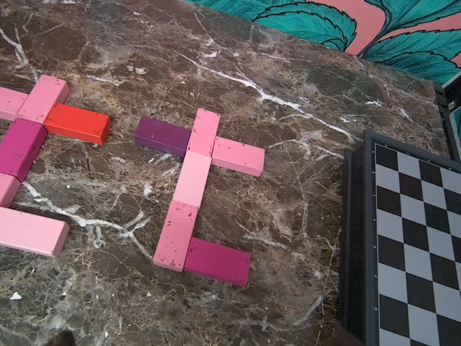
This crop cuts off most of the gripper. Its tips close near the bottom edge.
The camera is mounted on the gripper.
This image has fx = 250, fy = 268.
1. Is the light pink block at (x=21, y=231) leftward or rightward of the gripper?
left
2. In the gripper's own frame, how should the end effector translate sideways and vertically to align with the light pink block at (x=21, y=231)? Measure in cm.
left 16.1 centimeters / down 3.5 centimeters
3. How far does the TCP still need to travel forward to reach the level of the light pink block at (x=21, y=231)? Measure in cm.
~12.4 centimeters
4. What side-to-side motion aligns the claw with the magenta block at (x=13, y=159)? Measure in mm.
left 186 millimeters
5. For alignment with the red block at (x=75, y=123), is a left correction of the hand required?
yes
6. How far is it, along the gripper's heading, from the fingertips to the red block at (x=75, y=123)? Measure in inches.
~8.4 inches
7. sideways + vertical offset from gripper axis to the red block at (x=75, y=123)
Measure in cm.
left 13.8 centimeters / up 3.4 centimeters
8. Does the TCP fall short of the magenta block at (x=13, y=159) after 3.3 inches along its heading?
yes
